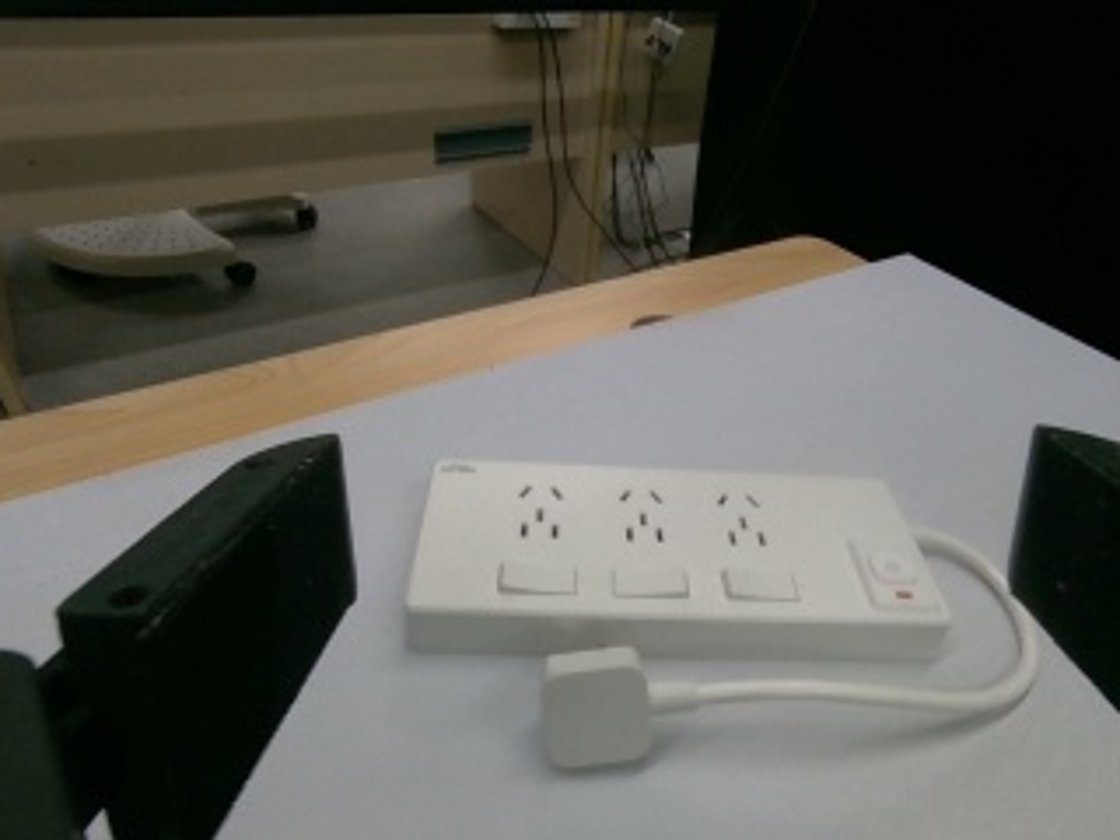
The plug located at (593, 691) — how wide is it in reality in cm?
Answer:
3.5 centimeters
